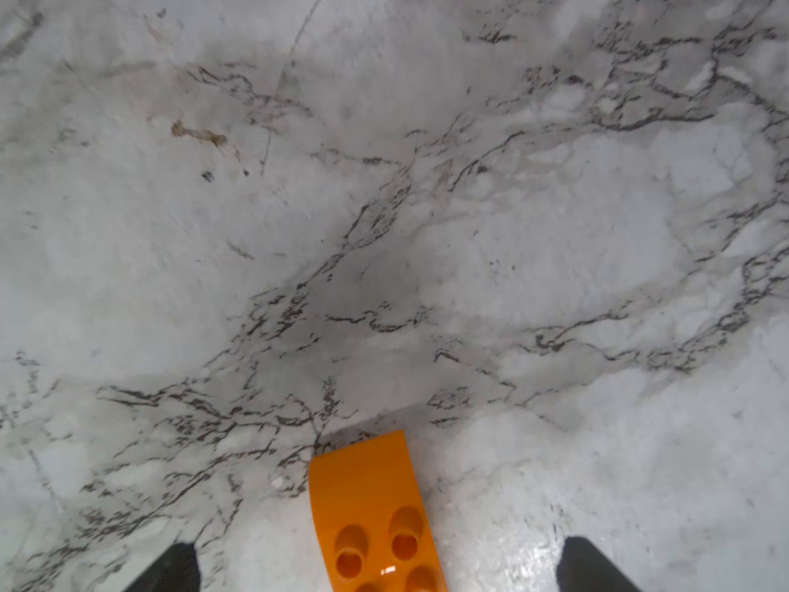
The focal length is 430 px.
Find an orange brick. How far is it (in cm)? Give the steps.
Pixel: (380, 553)
Edges: (325, 566), (431, 536)
Size in pixels = √((431 − 325)² + (566 − 536)²) = 110 px
True size ≈ 3.1 cm
Distance = focal length × true size / size in pixels = 430 × 3.1 / 110 = 12.1 cm
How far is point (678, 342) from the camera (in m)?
0.141
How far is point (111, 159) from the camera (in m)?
0.143
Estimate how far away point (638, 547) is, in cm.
14.0
